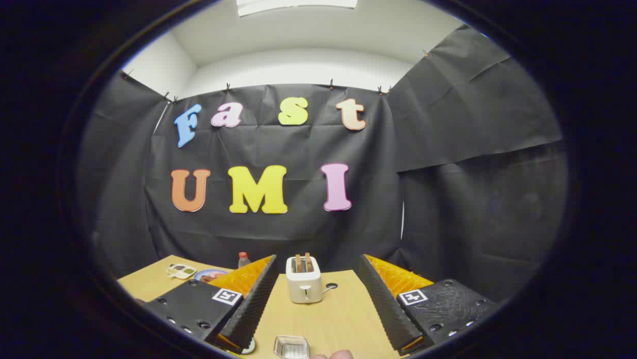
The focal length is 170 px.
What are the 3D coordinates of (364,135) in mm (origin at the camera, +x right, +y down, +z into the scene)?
(299, -326, 1011)

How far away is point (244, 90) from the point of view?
1011 millimetres

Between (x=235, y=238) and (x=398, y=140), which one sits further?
(x=398, y=140)

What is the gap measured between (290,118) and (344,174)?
55.5 cm

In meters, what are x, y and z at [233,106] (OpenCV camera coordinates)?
(-0.631, -0.622, 0.981)

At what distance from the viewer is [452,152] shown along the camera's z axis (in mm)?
533

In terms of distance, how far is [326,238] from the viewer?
35.65 inches

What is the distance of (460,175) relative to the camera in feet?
1.65

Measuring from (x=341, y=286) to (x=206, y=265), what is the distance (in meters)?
0.76

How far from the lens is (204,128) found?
0.92 m

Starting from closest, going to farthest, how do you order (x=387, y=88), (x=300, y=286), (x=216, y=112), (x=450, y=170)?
1. (x=300, y=286)
2. (x=450, y=170)
3. (x=216, y=112)
4. (x=387, y=88)

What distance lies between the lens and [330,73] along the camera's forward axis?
1.11 m

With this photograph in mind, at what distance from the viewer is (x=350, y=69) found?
1129 millimetres

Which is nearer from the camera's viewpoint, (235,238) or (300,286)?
(300,286)

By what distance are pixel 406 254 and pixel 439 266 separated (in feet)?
0.96

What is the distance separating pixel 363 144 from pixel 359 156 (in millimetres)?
101

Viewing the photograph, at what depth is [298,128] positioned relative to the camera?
102.4 cm
